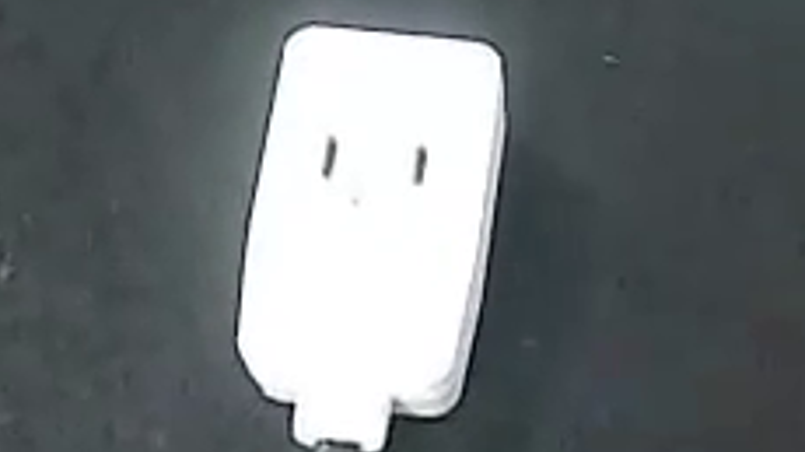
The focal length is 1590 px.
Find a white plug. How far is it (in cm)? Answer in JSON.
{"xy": [386, 127], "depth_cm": 21.8}
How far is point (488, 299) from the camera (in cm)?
23.0
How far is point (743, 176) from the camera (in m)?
0.243
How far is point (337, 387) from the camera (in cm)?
20.8
